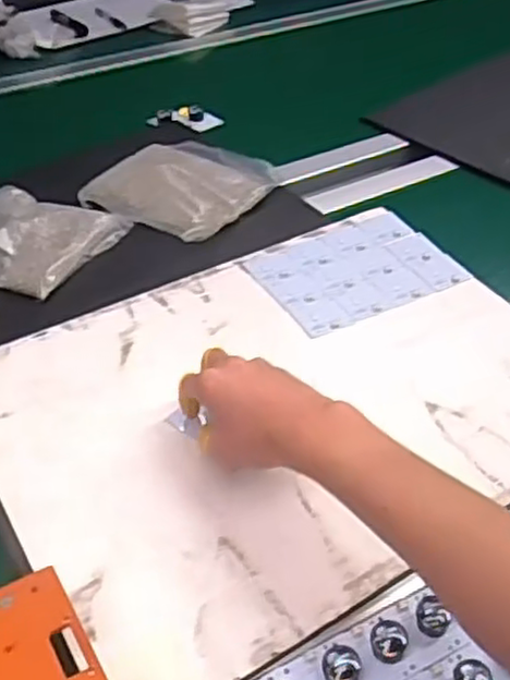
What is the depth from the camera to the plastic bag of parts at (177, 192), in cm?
86.1
